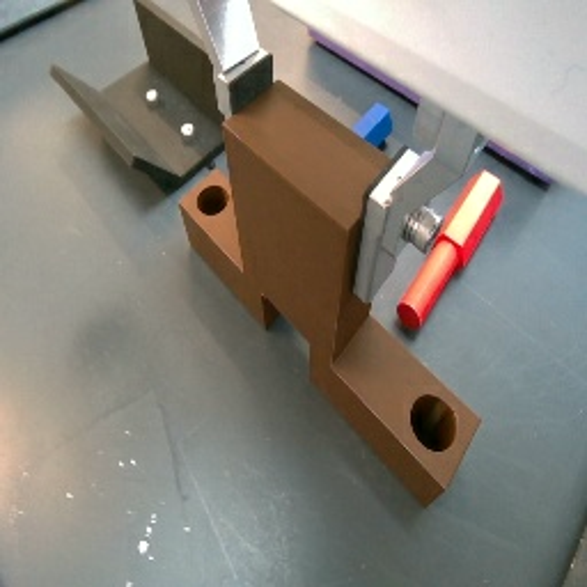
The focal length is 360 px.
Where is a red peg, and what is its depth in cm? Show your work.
Position in the image: (478, 205)
Edges: (407, 327), (493, 177)
Size in the image = √((493 - 407)² + (327 - 177)²) = 173 px
Real size ≈ 9.7 cm
Depth = focal length · real size / size in the image = 360 · 9.7 / 173 = 20.2 cm
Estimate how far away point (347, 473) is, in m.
0.174
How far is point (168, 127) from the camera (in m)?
0.285
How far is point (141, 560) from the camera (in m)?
0.161
